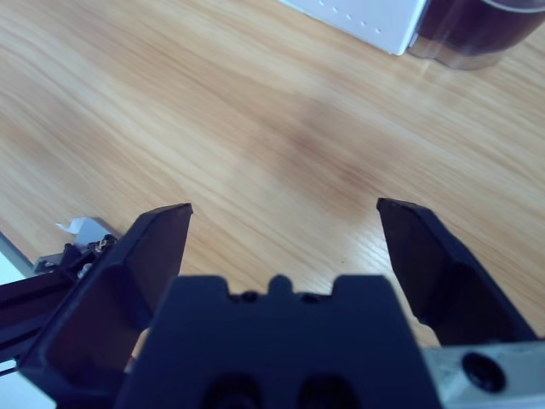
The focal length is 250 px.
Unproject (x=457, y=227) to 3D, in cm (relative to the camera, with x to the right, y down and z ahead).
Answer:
(13.9, 0.8, 19.7)

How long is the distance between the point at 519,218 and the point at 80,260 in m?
0.377

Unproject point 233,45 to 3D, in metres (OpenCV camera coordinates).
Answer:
(-0.042, -0.155, 0.228)

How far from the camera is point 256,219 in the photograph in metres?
0.235

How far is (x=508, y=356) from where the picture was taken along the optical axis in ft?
0.150

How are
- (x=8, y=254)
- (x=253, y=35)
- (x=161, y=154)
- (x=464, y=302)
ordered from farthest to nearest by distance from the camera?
(x=8, y=254) > (x=161, y=154) > (x=253, y=35) > (x=464, y=302)

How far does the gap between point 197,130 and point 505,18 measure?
23.2 cm

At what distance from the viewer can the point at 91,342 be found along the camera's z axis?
63 millimetres

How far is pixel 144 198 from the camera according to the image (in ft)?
0.856

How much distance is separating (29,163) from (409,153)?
41.4cm

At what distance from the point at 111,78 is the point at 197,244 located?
7.69 inches

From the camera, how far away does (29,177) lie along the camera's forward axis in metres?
0.296

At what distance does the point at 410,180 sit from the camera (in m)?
0.203

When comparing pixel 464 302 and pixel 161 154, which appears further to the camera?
pixel 161 154

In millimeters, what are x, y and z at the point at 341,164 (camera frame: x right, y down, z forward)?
(52, -44, 214)

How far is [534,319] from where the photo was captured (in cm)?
18.8

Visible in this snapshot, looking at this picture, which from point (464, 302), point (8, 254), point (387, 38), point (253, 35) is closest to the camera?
point (464, 302)

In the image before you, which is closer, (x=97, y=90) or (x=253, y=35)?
(x=253, y=35)

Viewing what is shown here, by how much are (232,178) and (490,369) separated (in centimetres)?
21.9

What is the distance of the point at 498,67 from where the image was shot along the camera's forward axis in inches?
7.21

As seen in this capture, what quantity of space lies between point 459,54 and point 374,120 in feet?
0.224

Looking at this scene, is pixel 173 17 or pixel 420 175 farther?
pixel 173 17

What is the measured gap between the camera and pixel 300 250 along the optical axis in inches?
8.95
